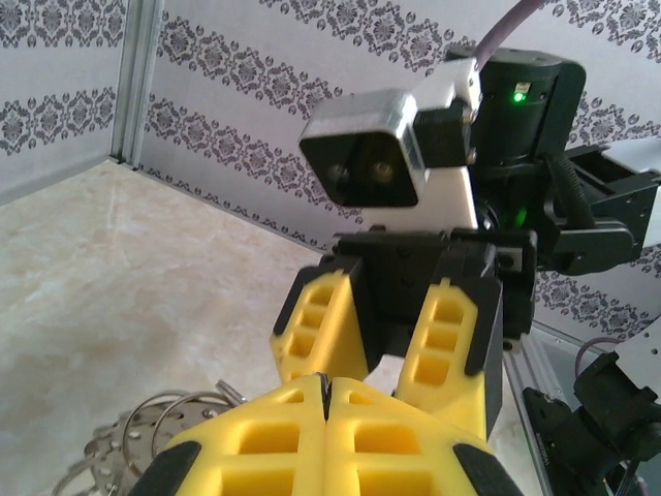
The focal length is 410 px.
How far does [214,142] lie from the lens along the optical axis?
2.359 feet

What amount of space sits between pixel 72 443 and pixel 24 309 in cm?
15.3

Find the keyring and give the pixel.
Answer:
(156,435)

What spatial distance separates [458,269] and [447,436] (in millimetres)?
98

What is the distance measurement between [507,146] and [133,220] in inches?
19.83

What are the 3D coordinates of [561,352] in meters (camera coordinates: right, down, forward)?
(0.415, 0.177, 0.703)

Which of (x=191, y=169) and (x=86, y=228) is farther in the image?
(x=191, y=169)

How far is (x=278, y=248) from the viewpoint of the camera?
642 mm

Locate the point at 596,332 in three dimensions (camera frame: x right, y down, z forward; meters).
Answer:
(0.509, 0.151, 0.750)

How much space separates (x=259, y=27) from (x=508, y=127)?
1.764ft

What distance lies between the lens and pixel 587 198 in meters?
0.233

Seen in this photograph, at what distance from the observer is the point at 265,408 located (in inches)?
2.99

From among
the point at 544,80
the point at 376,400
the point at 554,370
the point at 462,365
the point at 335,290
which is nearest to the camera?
the point at 376,400

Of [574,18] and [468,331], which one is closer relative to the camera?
[468,331]

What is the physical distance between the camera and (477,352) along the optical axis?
0.131m

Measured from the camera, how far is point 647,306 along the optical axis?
0.713 metres

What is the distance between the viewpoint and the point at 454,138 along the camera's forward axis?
141 mm

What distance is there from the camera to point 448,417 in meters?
0.123
